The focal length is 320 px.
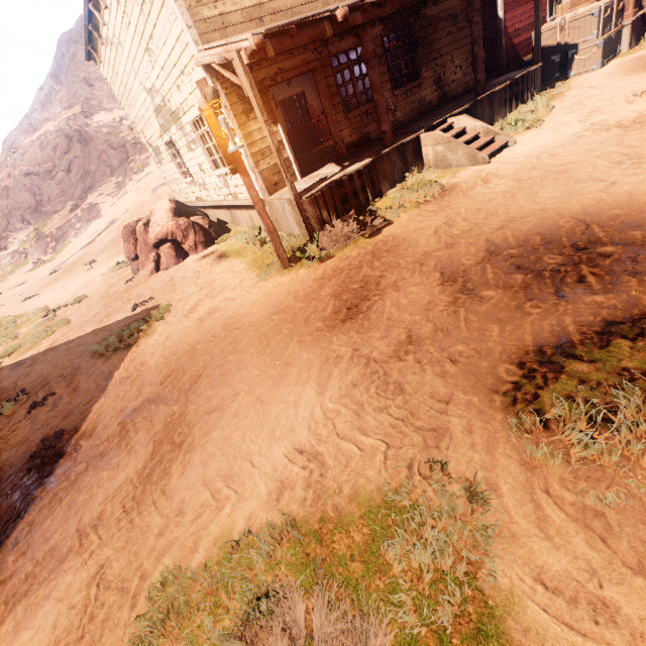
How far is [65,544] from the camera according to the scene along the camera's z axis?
3.12 meters

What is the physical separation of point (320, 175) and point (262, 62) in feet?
9.13

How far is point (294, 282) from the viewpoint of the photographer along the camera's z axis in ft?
20.2

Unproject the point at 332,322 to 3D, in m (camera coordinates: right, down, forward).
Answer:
(0.14, -0.01, 4.58)

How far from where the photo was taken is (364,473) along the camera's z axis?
260 cm

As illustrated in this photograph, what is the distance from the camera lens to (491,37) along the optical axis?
12258 mm

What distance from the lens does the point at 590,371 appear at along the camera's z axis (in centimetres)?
263

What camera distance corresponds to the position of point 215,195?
11.3 meters

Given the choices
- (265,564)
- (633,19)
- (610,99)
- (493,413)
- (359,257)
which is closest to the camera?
(265,564)

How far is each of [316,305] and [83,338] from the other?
255 inches

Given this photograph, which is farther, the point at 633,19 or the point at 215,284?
the point at 633,19

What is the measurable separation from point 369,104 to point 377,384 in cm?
938

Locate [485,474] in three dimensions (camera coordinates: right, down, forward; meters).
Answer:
(1.16, 1.08, 2.30)

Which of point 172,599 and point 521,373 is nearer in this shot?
point 172,599

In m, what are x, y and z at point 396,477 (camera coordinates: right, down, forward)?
(0.57, 1.20, 2.50)

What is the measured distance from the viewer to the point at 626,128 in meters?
6.38

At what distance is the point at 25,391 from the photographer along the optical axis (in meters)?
6.57

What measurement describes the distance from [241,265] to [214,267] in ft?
3.59

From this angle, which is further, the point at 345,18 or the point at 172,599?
the point at 345,18

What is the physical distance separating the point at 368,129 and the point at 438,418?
9632 millimetres

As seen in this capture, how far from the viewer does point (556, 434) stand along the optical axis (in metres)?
2.35

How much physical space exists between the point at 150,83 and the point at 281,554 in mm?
12762

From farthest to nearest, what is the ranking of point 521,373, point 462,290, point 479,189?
point 479,189 > point 462,290 > point 521,373
